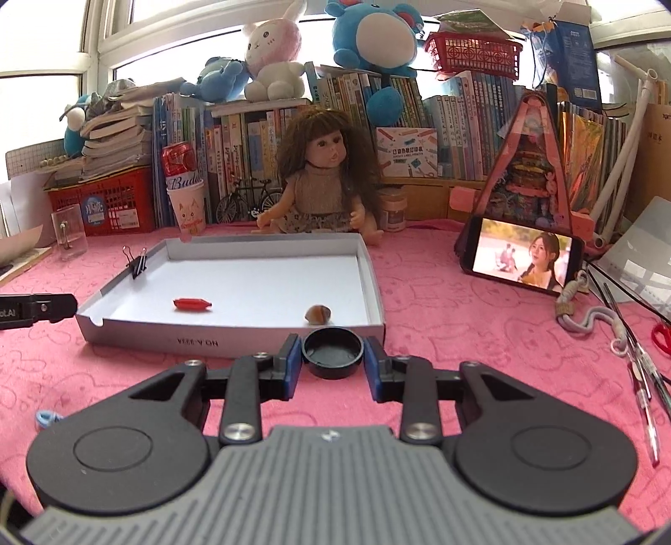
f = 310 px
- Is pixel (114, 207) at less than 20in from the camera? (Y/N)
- N
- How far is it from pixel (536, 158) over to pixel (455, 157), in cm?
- Roughly 23.7cm
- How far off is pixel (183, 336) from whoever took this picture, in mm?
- Roughly 236mm
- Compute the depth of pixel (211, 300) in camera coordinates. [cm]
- Roughly 33.4cm
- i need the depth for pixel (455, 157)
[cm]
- Roughly 55.3cm
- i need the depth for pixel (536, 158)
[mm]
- Roughly 329mm
